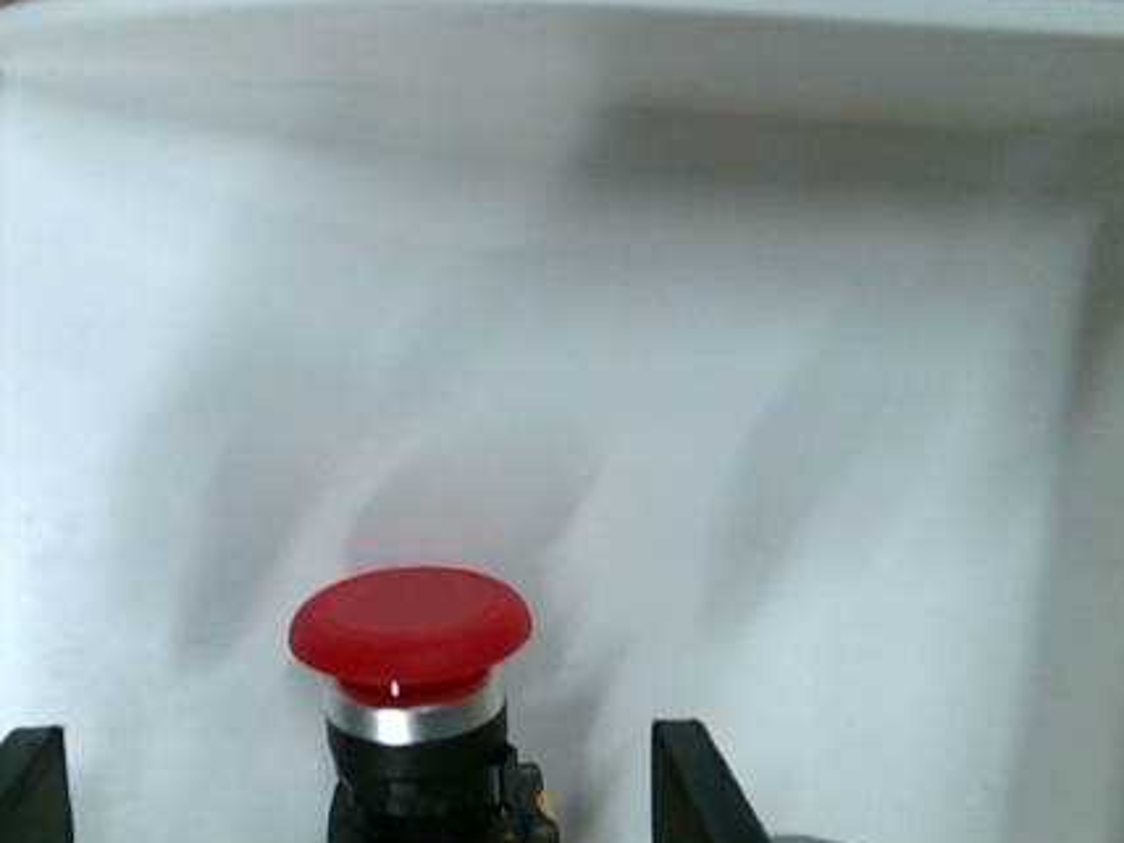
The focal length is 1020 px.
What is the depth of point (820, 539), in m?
0.194
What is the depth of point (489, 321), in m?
0.185
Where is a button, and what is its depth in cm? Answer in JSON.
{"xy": [413, 639], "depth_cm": 16.4}
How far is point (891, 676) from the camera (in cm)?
19.7
